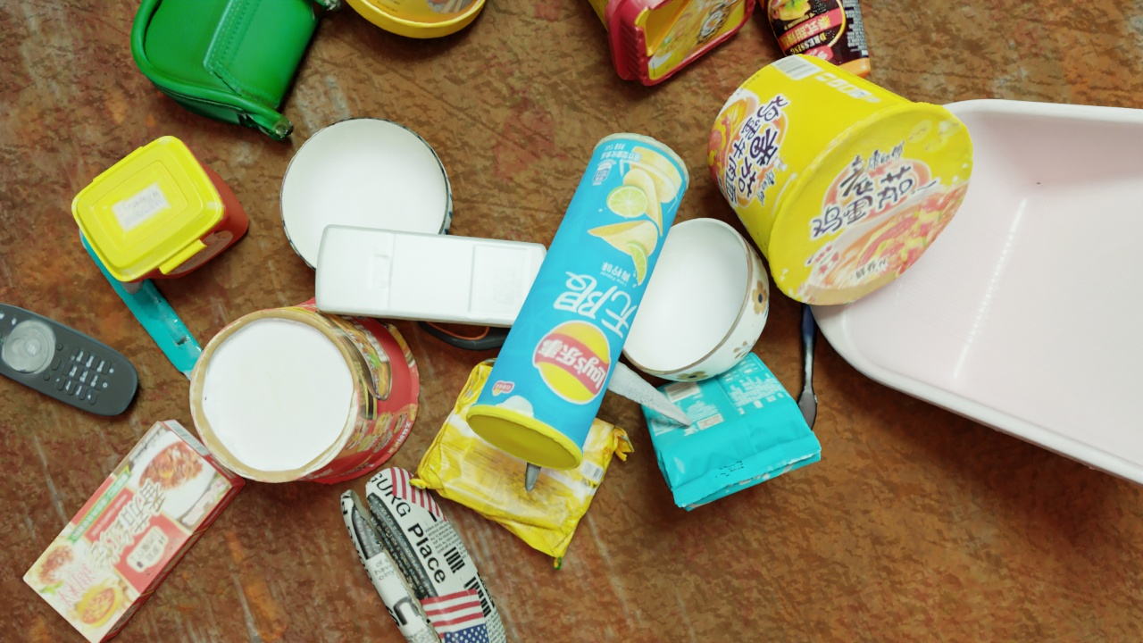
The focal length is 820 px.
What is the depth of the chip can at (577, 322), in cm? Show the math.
Opposite edges: (664, 144), (513, 456)
True size across the line of sight ≈ 21.6 cm
Apparent size = √((664 − 513)² + (456 − 144)²) = 347 px
Depth = focal length × true size / apparent size = 820 × 21.6 / 347 = 51.0 cm
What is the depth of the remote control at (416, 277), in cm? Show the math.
Opposite edges: (316, 267), (531, 285)
True size across the line of sight ≈ 14.2 cm
Apparent size = √((531 − 316)² + (285 − 267)²) = 216 px
Depth = focal length × true size / apparent size = 820 × 14.2 / 216 = 53.9 cm
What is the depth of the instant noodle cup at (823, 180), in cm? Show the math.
Opposite edges: (706, 161), (972, 161)
True size across the line of sight ≈ 16.9 cm
Apparent size = 972 − 706 = 266 px
Depth = focal length × true size / apparent size = 820 × 16.9 / 266 = 52.1 cm
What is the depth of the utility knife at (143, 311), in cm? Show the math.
Opposite edges: (81, 233), (190, 374)
True size across the line of sight ≈ 13.4 cm
Apparent size = √((190 − 81)² + (374 − 233)²) = 178 px
Depth = focal length × true size / apparent size = 820 × 13.4 / 178 = 61.7 cm
